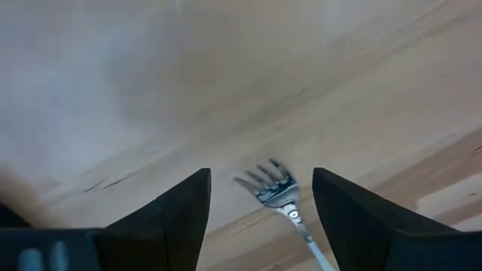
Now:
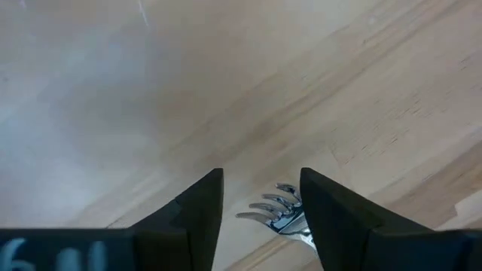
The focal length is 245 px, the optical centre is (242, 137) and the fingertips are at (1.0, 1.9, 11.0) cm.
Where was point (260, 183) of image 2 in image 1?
[255, 157]
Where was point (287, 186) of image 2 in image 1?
[275, 161]
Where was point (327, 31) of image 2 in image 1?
[333, 35]
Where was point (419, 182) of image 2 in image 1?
[390, 176]
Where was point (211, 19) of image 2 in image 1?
[233, 16]
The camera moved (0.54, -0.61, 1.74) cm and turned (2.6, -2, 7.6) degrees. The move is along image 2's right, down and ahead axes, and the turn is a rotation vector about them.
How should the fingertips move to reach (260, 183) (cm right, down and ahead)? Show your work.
In image 1: (255, 157)
Lens distortion: small
Corrected for the turn = (255, 157) rotated by (-2.6, 2, -7.6) degrees = (267, 166)
Parallax in y = 166 − 183 = -17 px
Pixels from centre = 166 − 137 = 29 px
Depth = (focal length × move down − pixels from centre × move ahead) ÷ parallax = (245 × (-0.61) − 29 × 1.74) ÷ (-17) = (-149.45 − 50.46) ÷ (-17) = -199.91 ÷ (-17) = 11.8 cm
Right of the camera = (x − centre x) × depth ÷ focal length = (260 − 242) × 11.8 ÷ 245 = 0.9 cm
Down from the camera = (y − centre y) × depth ÷ focal length = (183 − 137) × 11.8 ÷ 245 = 2.2 cm
Offset = (right, down, depth) − fingertips = (0.9, 2.2, 11.8) − (1.0, 1.9, 11.0) = (-0.1, 0.3, 0.8) cm
Between the fingers? maybe
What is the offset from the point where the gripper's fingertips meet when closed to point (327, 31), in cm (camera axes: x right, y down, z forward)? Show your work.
In image 1: (333, 35)
Lens distortion: small
Corrected for the turn = (333, 35) rotated by (-2.6, 2, -7.6) degrees = (327, 35)
Parallax in y = 35 − 31 = 4 px, too small to triangulate
Estimated depth ≈ 9.8 cm
Right of the camera = (x − centre x) × depth ÷ focal length = (327 − 242) × 9.8 ÷ 245 = 3.4 cm
Down from the camera = (y − centre y) × depth ÷ focal length = (31 − 137) × 9.8 ÷ 245 = -4.2 cm
Offset = (right, down, depth) − fingertips = (3.4, -4.2, 9.8) − (1.0, 1.9, 11.0) = (2.4, -6.1, -1.2) cm
Between the fingers? no
